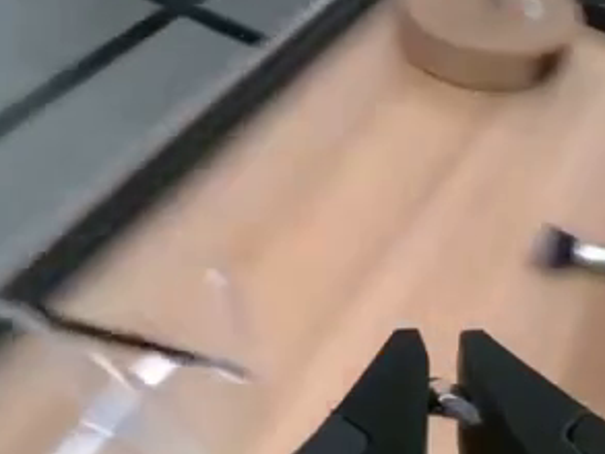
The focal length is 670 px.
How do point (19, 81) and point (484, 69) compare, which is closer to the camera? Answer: Point (484, 69)
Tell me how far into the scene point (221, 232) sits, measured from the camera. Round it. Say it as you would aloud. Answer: Fifteen inches
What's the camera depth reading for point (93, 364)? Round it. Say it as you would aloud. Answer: Thirteen inches
